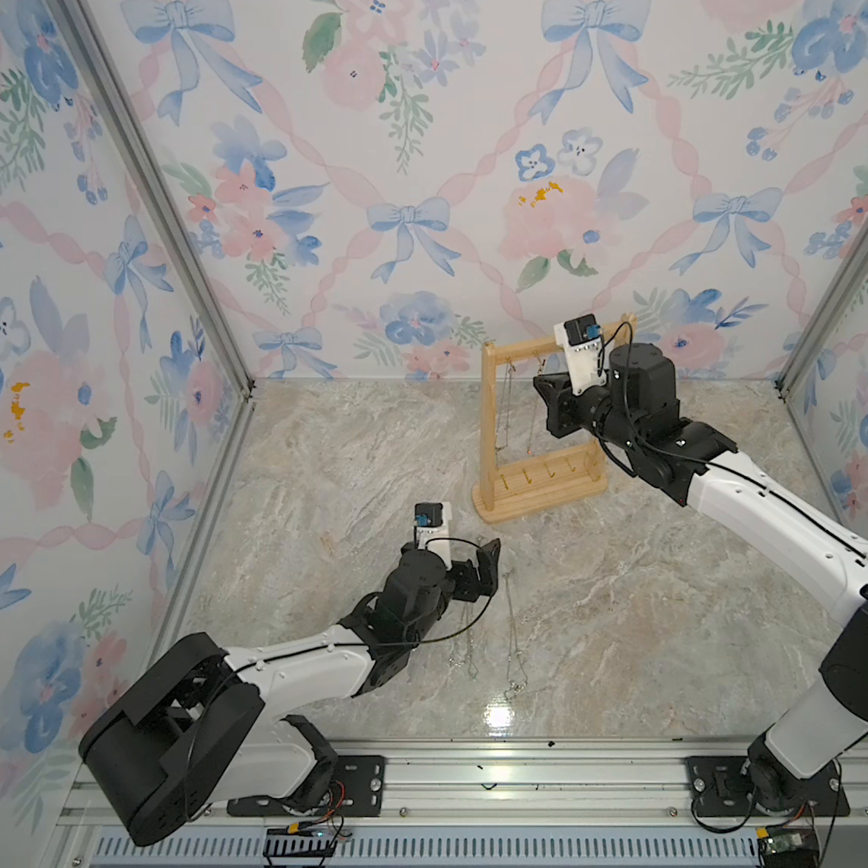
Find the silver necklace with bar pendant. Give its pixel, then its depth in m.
(510, 365), 0.779 m
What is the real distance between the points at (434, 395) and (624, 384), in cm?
66.2
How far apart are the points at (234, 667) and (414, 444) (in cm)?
68.3
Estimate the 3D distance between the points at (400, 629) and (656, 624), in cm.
45.1
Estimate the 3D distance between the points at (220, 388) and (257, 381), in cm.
9.0
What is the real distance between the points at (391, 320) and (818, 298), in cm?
84.0
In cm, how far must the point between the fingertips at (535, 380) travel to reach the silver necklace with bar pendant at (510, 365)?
4.6
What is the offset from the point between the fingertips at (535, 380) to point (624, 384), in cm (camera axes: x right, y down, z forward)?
7.8, 2.5, -18.9
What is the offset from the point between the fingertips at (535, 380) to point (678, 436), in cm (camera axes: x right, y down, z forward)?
13.4, 8.1, -19.3
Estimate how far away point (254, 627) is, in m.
0.898
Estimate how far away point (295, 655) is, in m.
0.539
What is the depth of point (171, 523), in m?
0.993
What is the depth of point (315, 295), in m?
1.106
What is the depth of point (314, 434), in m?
1.151
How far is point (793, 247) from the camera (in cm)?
102.3
